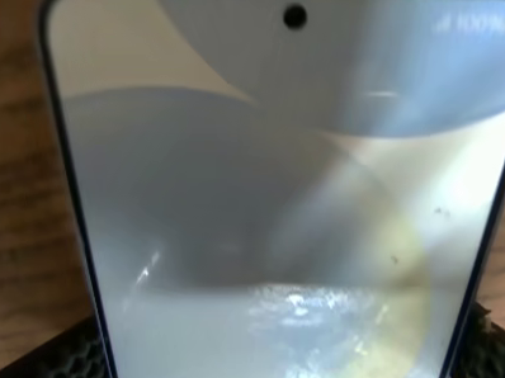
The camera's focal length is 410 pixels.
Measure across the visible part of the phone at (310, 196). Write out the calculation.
Real size ≈ 7.8 cm
Endpoints: (72, 196), (504, 196)
Size in the image = 504 - 72 = 432 px
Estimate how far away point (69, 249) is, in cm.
8.6
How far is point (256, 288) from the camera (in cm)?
8.1
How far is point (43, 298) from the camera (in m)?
0.09
